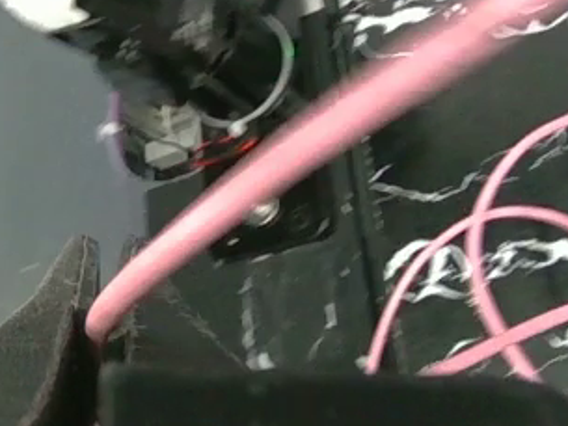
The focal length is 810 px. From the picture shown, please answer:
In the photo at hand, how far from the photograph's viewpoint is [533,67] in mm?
376

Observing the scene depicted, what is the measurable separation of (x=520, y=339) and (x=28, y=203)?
0.317m

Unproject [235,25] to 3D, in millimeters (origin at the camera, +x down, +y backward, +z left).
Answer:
(-89, -378, 24)

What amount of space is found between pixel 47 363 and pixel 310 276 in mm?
324

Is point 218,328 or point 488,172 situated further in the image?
point 218,328

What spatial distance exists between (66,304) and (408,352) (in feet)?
0.930

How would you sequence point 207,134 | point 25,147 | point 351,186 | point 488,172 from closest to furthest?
point 488,172
point 351,186
point 207,134
point 25,147

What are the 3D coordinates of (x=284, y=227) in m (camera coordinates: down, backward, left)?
(0.007, -0.413, 0.002)

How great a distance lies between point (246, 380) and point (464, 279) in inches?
13.44

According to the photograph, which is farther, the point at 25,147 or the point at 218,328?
the point at 25,147

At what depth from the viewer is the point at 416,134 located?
0.395m

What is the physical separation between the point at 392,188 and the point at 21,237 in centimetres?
25.3

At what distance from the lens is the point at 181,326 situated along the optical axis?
99mm

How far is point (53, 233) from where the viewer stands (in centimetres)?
49.9

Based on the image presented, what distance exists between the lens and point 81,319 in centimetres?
9.8

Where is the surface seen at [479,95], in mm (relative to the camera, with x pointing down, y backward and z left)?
(-54, -385, -87)

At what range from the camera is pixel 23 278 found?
502 millimetres

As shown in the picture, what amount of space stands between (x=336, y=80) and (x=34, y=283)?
8.94 inches

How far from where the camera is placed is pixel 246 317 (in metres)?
0.415

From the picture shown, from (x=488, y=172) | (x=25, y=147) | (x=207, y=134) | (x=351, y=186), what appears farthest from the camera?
(x=25, y=147)

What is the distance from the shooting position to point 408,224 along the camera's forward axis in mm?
385

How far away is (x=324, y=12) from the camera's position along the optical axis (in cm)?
43.9
